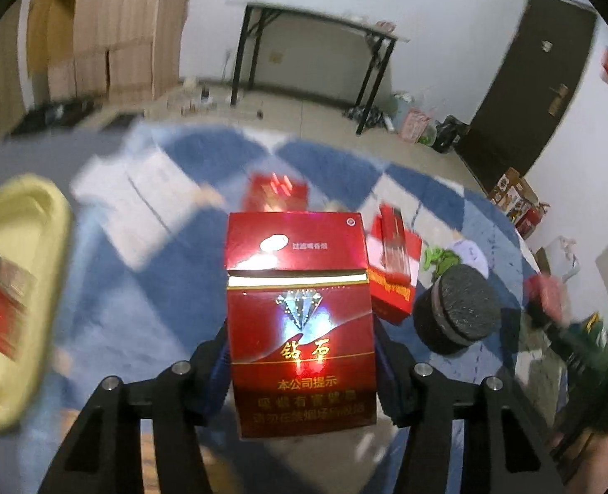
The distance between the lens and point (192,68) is 151.3 centimeters.
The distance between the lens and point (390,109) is 172.4 centimeters.
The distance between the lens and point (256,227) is 9.8 centimeters.
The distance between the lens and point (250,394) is 8.0 centimeters.
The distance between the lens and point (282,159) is 29.3 centimeters.
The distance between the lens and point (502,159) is 141.0 centimeters.
